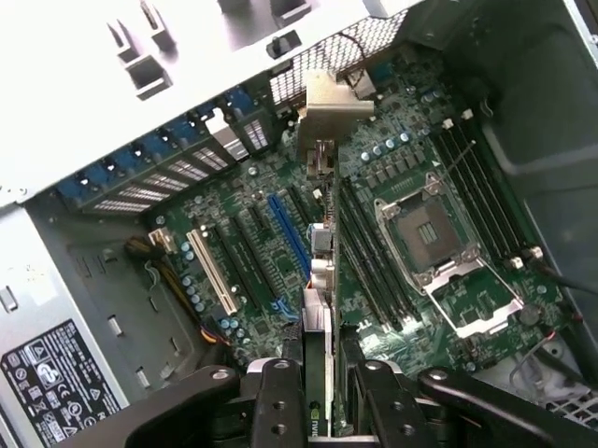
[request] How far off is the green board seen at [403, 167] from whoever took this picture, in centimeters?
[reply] 35
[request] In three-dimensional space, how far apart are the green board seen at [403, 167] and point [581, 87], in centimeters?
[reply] 15
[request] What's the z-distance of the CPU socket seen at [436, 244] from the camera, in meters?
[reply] 0.35
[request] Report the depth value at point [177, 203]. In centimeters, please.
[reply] 35
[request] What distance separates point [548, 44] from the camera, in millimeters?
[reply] 231
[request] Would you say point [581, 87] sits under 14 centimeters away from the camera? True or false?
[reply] False.
